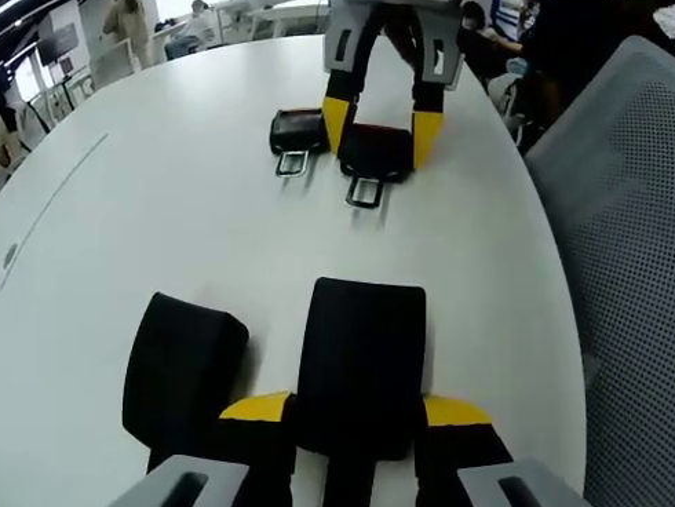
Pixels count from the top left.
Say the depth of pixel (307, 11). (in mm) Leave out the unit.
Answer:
1547
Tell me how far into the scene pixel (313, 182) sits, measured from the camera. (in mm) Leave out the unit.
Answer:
215
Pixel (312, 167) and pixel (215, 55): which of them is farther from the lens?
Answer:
pixel (215, 55)
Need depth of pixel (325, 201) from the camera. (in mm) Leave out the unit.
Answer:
202
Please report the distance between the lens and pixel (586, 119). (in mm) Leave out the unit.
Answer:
161
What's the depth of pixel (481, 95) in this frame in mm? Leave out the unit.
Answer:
319
